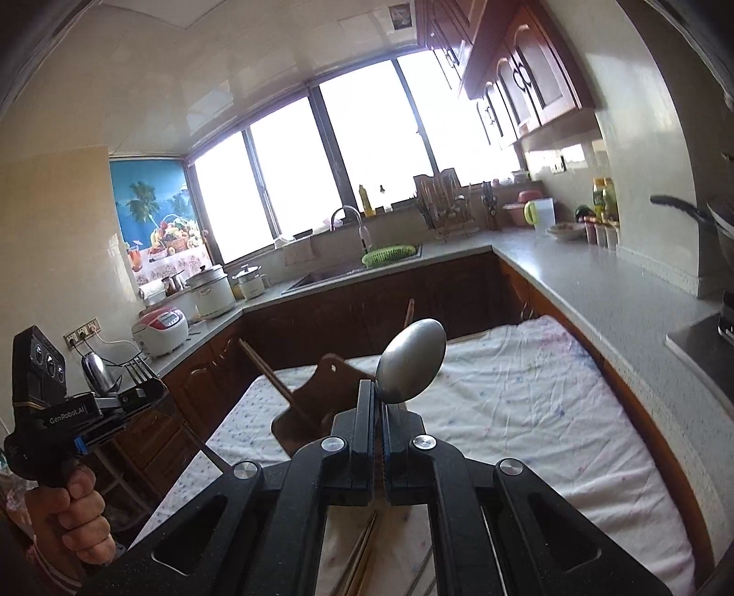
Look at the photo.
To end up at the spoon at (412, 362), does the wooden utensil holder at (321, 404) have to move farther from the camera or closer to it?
Closer
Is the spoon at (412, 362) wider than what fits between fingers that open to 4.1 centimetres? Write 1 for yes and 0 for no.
0
